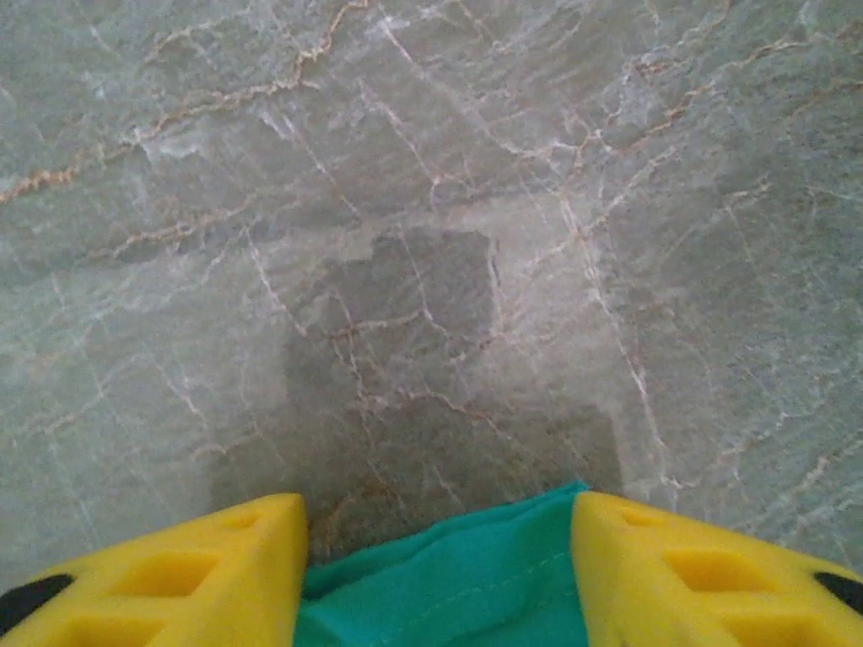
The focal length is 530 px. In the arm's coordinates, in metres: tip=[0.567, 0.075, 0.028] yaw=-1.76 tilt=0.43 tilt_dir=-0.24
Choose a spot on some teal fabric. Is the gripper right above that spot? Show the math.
Teal fabric: pixel (487, 578)
Where the gripper would land: (438, 510)
Offset right in the image: about 0.008 m
Offset up in the image: about -0.011 m
Image right, in the arm's axes = (cos(yaw), sin(yaw)) = (cos(-1.76), sin(-1.76)) = (-0.188, -0.982)
Image up, in the arm's axes = (-sin(yaw), cos(yaw)) = (0.982, -0.188)
Move = offset right * image right + offset up * image up = 0.008 * (-0.188, -0.982) + (-0.011) * (0.982, -0.188) = (-0.012, -0.006) m
New position = tip + move = (0.567, 0.075) + (-0.012, -0.006) = (0.555, 0.069) m
Distance to move = sqrt((-0.012)^2 + (-0.006)^2) = 0.013 m
Lined up (within 0.02 m)? 0.013 < 0.02, so yes
